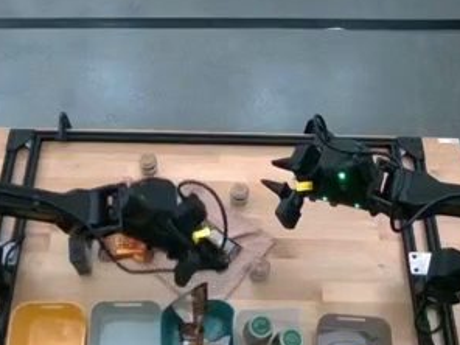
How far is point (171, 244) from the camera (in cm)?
82.1
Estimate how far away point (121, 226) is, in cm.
75.8
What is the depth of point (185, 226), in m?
0.808
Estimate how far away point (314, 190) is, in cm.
84.6
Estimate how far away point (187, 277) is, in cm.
77.7
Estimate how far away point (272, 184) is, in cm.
90.1
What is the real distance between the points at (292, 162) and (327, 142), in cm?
10.3
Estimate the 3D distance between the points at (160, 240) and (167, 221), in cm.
3.2
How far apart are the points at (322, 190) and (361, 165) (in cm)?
10.8
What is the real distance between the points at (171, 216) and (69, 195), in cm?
17.1
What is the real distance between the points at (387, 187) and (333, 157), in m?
0.102
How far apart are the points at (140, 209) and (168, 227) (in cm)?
8.0
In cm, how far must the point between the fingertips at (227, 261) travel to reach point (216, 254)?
2.5
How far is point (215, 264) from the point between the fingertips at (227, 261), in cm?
3.9
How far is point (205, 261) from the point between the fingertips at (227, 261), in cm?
5.4
